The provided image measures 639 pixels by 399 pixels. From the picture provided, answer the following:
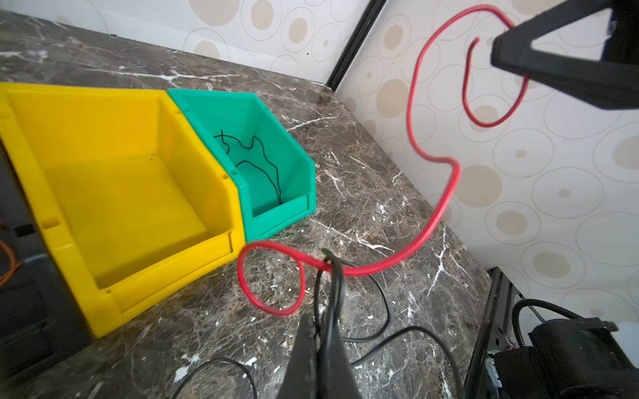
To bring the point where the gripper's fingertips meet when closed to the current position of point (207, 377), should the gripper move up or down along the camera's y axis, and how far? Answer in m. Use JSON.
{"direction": "down", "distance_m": 0.088}

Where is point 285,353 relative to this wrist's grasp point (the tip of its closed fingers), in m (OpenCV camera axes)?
(-0.031, 0.093, 0.130)

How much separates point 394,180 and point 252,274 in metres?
0.443

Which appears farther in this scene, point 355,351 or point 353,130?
point 353,130

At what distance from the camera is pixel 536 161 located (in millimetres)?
500

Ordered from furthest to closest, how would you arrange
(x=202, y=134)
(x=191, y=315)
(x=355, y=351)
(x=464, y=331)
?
(x=464, y=331)
(x=355, y=351)
(x=202, y=134)
(x=191, y=315)

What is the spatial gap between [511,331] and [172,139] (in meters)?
0.657

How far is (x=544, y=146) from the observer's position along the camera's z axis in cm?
48.7

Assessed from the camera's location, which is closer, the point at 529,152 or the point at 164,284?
the point at 164,284

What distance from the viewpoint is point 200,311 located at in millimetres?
209

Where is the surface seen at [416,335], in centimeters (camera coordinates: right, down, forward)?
(14.2, 18.3, 32.0)

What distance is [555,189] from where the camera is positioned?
0.488 meters

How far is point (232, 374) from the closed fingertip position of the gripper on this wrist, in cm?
15.4

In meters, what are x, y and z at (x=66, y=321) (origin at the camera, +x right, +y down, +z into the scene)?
(-0.150, 0.068, 0.133)

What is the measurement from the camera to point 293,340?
23.5 cm

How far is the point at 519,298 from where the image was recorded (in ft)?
1.760

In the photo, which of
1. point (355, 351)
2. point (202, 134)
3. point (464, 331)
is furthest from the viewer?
point (464, 331)

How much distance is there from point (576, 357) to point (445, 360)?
0.141 meters

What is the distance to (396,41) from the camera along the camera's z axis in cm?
65.0

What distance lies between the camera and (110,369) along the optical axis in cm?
16.2

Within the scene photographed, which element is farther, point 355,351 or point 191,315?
point 355,351

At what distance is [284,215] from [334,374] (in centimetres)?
22.0

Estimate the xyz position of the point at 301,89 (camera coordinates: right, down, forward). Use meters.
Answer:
(-0.042, -0.286, 0.623)

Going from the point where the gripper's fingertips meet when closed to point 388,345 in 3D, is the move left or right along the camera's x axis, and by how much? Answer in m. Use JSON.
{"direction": "right", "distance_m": 0.093}

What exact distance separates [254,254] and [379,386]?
0.657 ft

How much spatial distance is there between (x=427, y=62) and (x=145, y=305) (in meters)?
0.745

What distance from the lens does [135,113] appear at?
23.0 centimetres
